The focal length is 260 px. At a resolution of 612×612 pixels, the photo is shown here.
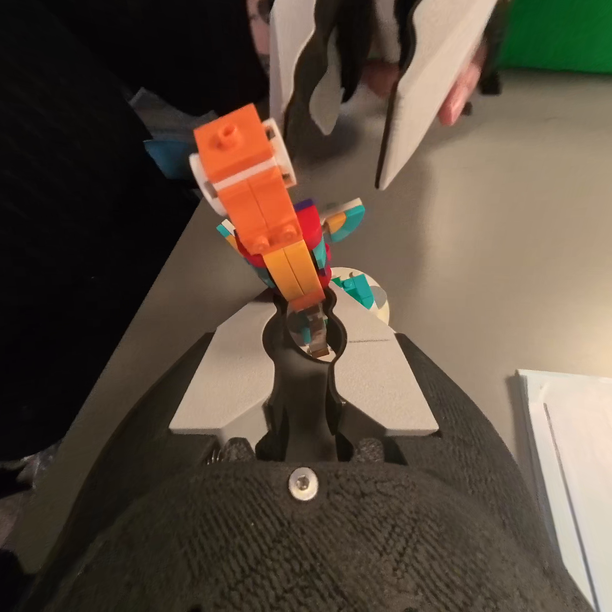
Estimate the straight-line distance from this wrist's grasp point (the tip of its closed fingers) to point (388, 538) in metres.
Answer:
0.123

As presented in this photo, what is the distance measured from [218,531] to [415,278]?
15.8 centimetres

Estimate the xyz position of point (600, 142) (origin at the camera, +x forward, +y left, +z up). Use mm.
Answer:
(178, -204, 114)

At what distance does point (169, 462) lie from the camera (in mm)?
57

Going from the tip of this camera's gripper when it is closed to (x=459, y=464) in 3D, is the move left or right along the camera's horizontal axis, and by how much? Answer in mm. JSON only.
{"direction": "right", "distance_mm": 34}

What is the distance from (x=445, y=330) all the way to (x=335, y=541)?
5.19 inches

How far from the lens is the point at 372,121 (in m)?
0.235

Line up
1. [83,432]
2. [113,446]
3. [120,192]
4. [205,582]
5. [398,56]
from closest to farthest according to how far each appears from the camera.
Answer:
[205,582] → [113,446] → [398,56] → [83,432] → [120,192]

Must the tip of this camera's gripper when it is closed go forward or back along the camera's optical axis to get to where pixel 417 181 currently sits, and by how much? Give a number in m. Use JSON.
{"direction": "forward", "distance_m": 0.043}

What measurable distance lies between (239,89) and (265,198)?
27.7cm

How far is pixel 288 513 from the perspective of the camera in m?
0.046

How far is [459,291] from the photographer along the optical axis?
0.511 feet

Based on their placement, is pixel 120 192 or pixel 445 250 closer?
pixel 445 250

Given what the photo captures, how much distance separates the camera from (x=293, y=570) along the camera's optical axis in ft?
0.132

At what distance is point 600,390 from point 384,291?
110 millimetres

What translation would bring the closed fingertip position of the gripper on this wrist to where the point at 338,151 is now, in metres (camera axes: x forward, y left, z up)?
(0.074, -0.029, 0.124)

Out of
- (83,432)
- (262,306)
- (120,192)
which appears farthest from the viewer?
(120,192)

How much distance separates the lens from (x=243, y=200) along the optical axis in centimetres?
6.4

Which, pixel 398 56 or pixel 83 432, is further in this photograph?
pixel 83 432

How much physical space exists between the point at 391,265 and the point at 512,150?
0.131 metres

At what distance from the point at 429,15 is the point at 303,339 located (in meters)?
0.135

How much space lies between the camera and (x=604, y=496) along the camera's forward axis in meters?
0.105

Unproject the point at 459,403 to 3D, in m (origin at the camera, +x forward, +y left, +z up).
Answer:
(0.070, -0.042, -0.026)

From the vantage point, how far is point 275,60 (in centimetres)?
10.1

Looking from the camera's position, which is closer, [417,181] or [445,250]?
[445,250]

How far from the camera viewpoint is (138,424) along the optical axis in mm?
65

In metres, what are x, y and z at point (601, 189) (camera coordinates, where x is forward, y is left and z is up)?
(0.164, -0.189, 0.075)
